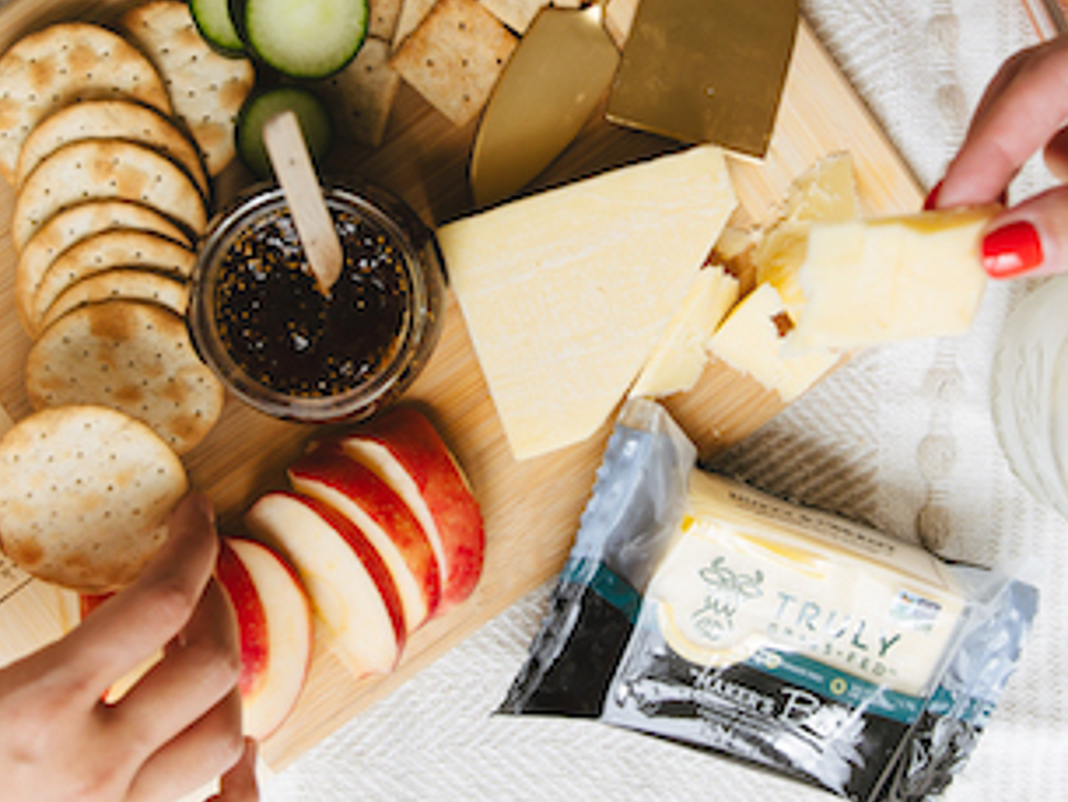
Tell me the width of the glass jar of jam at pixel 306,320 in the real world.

0.068 meters

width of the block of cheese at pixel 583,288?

0.059 meters

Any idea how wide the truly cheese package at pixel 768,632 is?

0.071 meters

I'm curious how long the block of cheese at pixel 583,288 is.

0.091 meters

